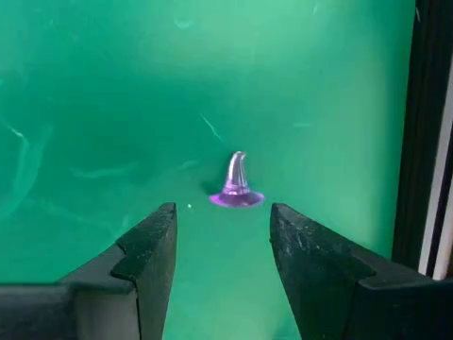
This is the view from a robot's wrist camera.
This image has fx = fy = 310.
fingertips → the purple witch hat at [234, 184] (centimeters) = 2.9
